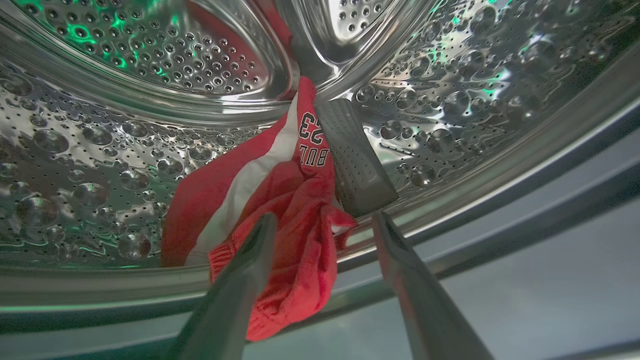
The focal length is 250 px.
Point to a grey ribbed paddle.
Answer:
(355, 160)

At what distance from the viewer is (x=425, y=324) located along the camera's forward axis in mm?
60
